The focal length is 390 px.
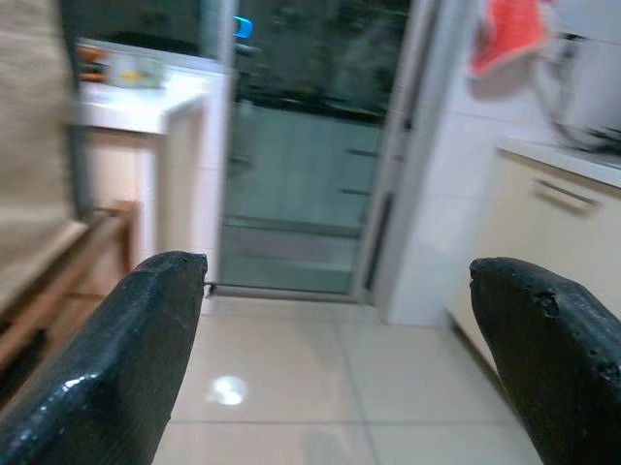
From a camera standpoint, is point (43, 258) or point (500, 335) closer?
point (500, 335)

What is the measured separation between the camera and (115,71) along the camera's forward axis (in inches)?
34.85

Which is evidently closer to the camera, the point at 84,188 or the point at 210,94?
the point at 84,188

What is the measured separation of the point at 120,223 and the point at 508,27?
104.5cm

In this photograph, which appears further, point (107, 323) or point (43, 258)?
point (43, 258)

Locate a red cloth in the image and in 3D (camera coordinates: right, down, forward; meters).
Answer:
[509, 33], at (0.521, -0.512, 1.022)

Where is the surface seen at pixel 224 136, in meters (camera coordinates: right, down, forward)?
(-0.241, -0.266, 1.120)

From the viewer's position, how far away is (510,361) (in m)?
0.08

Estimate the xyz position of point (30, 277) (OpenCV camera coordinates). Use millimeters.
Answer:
(-275, 47, 389)

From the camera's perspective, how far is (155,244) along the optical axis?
752mm

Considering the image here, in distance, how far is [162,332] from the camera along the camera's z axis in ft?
0.24

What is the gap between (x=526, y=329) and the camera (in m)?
0.08

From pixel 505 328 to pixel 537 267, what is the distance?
15mm

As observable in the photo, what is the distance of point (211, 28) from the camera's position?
3.725 feet

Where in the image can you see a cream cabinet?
(534, 233)

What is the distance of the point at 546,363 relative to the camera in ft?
0.23

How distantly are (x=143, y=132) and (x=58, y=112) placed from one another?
0.24m

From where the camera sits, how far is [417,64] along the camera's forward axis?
1243 millimetres
